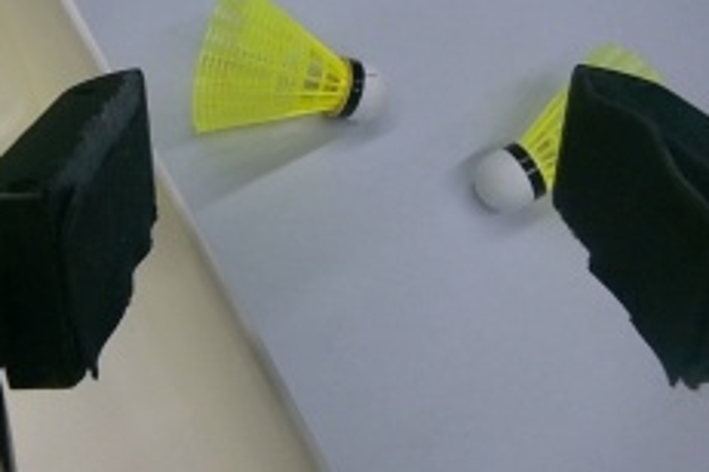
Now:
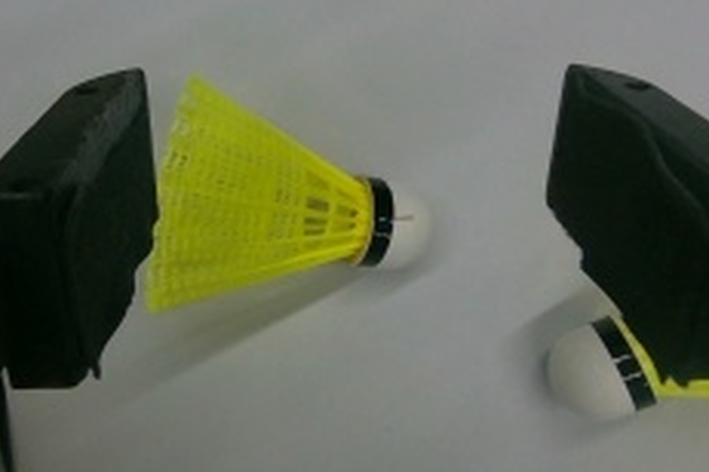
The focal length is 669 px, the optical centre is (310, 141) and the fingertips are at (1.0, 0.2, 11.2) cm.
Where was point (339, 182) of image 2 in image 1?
[329, 59]
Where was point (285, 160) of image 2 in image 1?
[294, 40]
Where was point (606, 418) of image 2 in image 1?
[516, 209]
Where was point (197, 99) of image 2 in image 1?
out of view
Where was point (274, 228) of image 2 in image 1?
[284, 85]
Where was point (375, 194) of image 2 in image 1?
[353, 69]
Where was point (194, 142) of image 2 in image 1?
[232, 23]
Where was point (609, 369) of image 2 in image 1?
[515, 165]
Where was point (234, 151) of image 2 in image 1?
[260, 30]
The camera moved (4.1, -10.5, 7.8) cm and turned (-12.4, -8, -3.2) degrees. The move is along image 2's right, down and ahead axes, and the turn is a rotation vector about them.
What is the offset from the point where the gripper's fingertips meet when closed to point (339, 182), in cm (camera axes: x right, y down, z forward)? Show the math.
Match in image 1: (329, 59)
Lens distortion: small
Without the rotation = (329, 59) rotated by (12.4, 8, 3.2) degrees = (436, -93)
Parallax in y = -93 − 182 = -275 px
Pixels from centre = -93 − 141 = -234 px
Depth = (focal length × move down − pixels from centre × move ahead) ÷ parallax = (669 × (-10.5) − (-234) × 7.8) ÷ (-275) = (-7024.5 − (-1825.2)) ÷ (-275) = -5199.3 ÷ (-275) = 18.9 cm
Right of the camera = (x − centre x) × depth ÷ focal length = (339 − 310) × 18.9 ÷ 669 = 0.8 cm
Down from the camera = (y − centre y) × depth ÷ focal length = (182 − 141) × 18.9 ÷ 669 = 1.2 cm
Offset = (right, down, depth) − fingertips = (0.8, 1.2, 18.9) − (1.0, 0.2, 11.2) = (-0.2, 1.0, 7.7) cm
Between the fingers? no
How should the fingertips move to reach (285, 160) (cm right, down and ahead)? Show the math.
Match in image 1: (294, 40)
Lens distortion: small
Without the rotation = (294, 40) rotated by (12.4, 8, 3.2) degrees = (400, -115)
Parallax in y = -115 − 160 = -275 px
Pixels from centre = -115 − 141 = -256 px
Depth = (focal length × move down − pixels from centre × move ahead) ÷ parallax = (669 × (-10.5) − (-256) × 7.8) ÷ (-275) = (-7024.5 − (-1996.8)) ÷ (-275) = -5027.7 ÷ (-275) = 18.3 cm
Right of the camera = (x − centre x) × depth ÷ focal length = (285 − 310) × 18.3 ÷ 669 = -0.7 cm
Down from the camera = (y − centre y) × depth ÷ focal length = (160 − 141) × 18.3 ÷ 669 = 0.5 cm
Offset = (right, down, depth) − fingertips = (-0.7, 0.5, 18.3) − (1.0, 0.2, 11.2) = (-1.7, 0.3, 7.1) cm
Between the fingers? no
